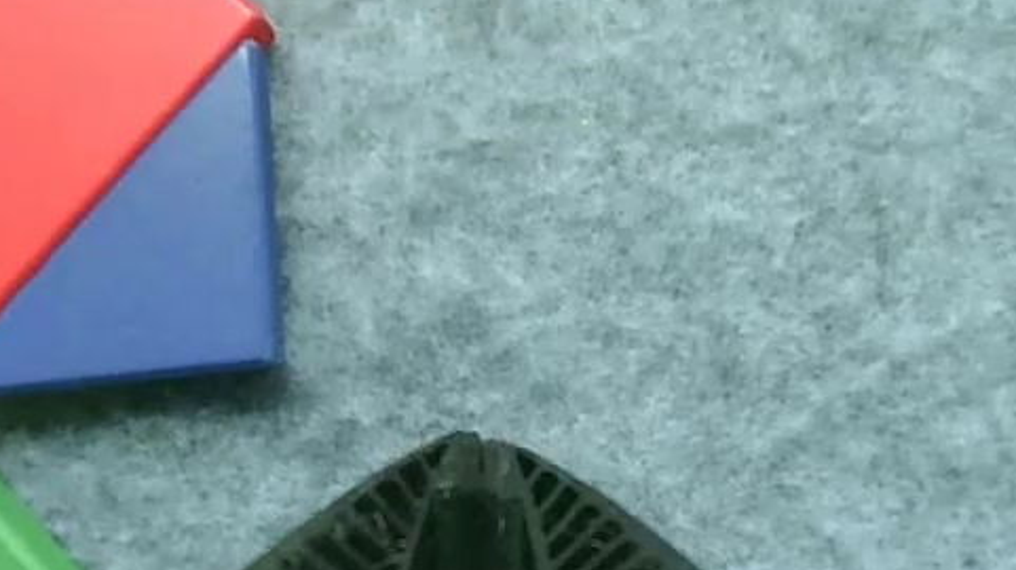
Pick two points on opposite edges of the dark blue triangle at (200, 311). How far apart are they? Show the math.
True size ≈ 3.2 cm
Endpoints: (90, 213), (262, 366)
Size in pixels = √((262 - 90)² + (366 - 213)²) = 230 px
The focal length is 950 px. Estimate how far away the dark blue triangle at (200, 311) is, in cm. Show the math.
Distance = focal length × true size / size in pixels = 950 × 3.2 / 230 = 13.2 cm
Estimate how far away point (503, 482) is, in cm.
11.4
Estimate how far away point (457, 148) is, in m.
0.141
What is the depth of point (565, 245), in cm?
13.8
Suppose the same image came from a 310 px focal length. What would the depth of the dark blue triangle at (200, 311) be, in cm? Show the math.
Distance = focal length × true size / size in pixels = 310 × 3.2 / 230 = 4.3 cm
